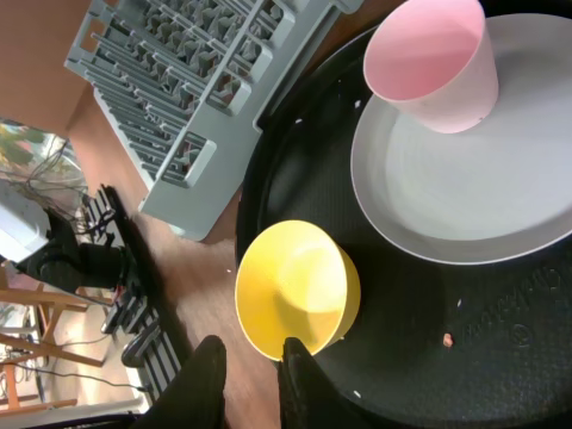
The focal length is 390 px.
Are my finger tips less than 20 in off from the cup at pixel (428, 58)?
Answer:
Yes
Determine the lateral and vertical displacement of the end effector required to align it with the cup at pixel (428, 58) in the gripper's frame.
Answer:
Right 4.6 in, up 2.3 in
